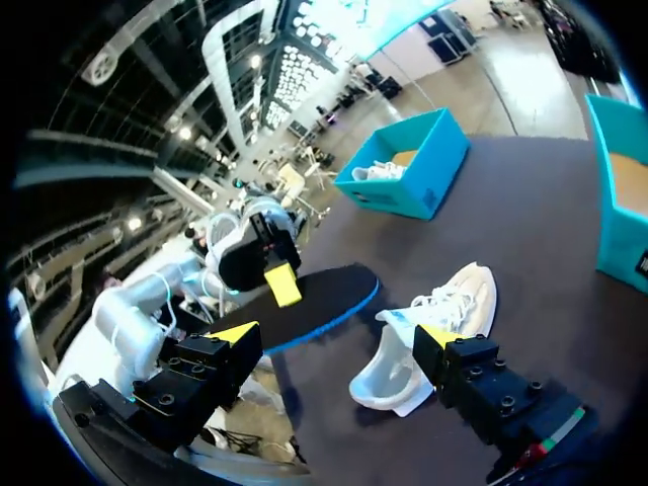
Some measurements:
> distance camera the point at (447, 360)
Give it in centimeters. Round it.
about 7 cm
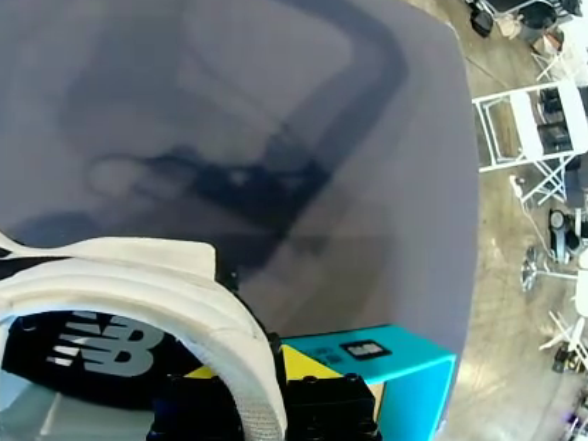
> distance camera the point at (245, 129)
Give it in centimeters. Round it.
about 38 cm
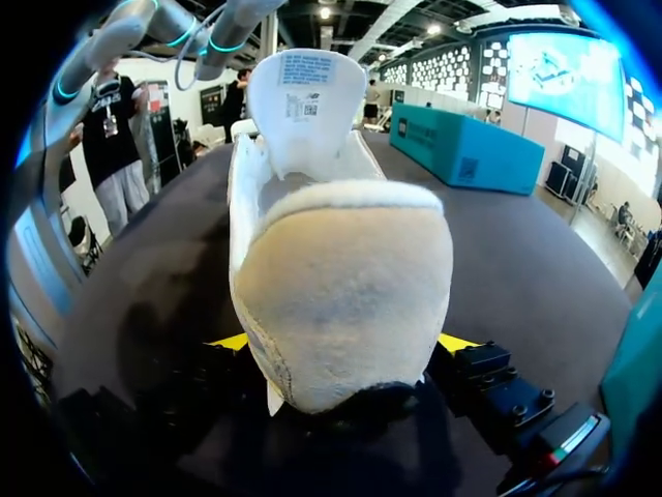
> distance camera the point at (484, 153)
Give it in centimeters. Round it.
about 32 cm
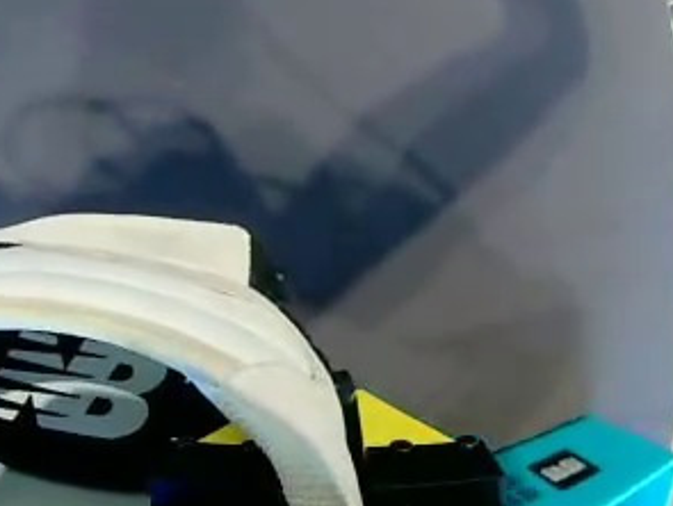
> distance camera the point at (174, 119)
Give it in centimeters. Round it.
about 33 cm
